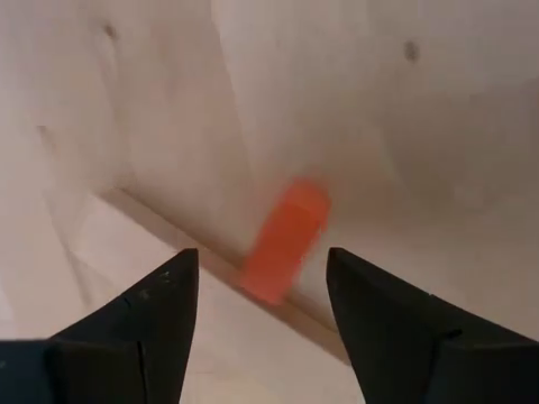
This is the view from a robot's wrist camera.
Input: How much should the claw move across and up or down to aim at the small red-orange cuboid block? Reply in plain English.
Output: 8 mm to the right and 1 mm up in the gripper's frame.
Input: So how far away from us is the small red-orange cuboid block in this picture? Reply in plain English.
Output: Close to 126 mm.
